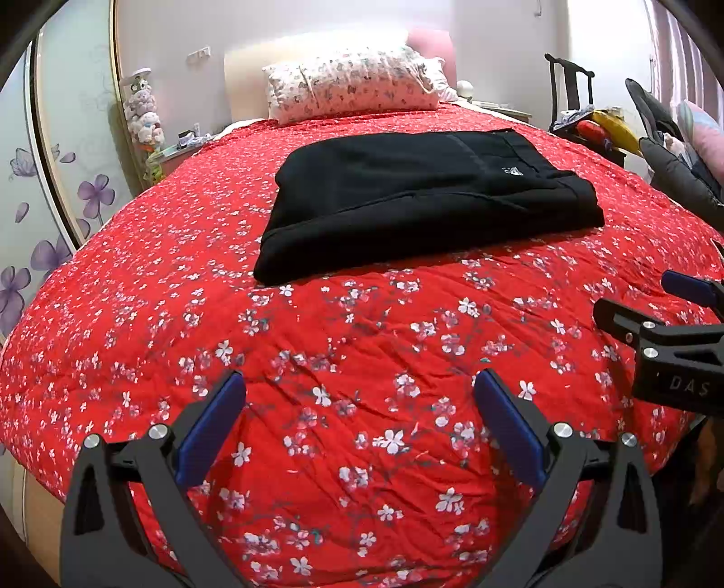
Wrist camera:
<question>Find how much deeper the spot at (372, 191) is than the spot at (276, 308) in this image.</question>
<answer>5.9 cm</answer>
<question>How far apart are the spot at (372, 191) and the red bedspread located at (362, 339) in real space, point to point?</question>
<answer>13.0 cm</answer>
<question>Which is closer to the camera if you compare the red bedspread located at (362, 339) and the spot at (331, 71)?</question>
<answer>The red bedspread located at (362, 339)</answer>
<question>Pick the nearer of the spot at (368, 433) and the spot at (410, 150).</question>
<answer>The spot at (368, 433)</answer>
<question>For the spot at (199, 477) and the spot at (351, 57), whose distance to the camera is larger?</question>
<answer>The spot at (351, 57)</answer>
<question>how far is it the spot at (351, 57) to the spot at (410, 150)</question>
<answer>104.1 cm</answer>
